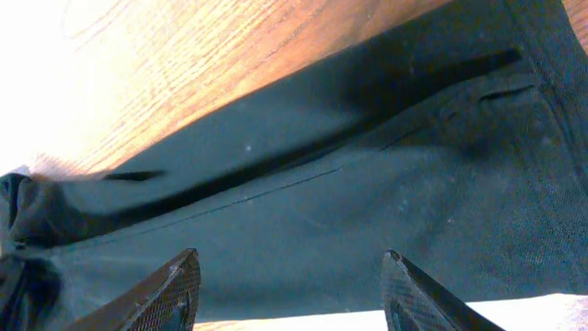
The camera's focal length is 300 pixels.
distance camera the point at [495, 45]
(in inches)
~7 in
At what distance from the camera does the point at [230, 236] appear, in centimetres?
~25 cm
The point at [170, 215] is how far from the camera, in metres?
~0.27 m
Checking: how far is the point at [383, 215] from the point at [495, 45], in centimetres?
~12 cm
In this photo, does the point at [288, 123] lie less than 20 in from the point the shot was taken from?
yes
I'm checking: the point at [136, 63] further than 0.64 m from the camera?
no
